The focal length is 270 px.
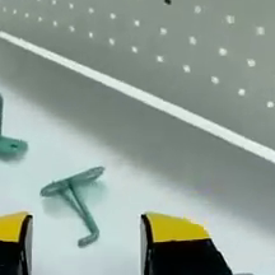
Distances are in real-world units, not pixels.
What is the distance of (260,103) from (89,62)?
0.17 meters

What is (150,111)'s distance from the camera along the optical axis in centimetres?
25.0

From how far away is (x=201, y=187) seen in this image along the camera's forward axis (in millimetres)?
193

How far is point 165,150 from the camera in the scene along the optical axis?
0.711 ft

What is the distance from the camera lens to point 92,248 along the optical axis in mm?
150

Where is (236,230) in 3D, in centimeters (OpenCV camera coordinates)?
(6.9, 6.5, 16.9)

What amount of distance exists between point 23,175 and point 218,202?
0.459ft

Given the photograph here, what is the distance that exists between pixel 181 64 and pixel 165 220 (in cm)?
14.7

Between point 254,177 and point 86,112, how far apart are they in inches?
6.15

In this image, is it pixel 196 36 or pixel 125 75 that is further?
pixel 125 75

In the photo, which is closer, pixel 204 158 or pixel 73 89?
pixel 204 158

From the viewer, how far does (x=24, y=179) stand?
0.18 m

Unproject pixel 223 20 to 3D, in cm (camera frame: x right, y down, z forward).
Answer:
(6.6, -8.1, 17.7)

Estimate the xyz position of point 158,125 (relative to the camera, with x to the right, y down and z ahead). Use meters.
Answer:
(0.019, -0.010, 0.237)

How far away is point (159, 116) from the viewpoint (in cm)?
24.7

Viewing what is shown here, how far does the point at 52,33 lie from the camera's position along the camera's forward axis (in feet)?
0.91

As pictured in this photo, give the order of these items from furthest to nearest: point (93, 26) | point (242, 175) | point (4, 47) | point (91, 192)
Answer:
point (4, 47), point (93, 26), point (242, 175), point (91, 192)

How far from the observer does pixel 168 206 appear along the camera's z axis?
0.18m

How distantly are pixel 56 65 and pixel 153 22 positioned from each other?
138 mm

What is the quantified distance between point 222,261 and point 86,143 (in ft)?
0.50

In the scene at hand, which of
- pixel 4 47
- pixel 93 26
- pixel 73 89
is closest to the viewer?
pixel 93 26

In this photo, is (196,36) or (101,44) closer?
(196,36)

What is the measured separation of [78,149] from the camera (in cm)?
20.5
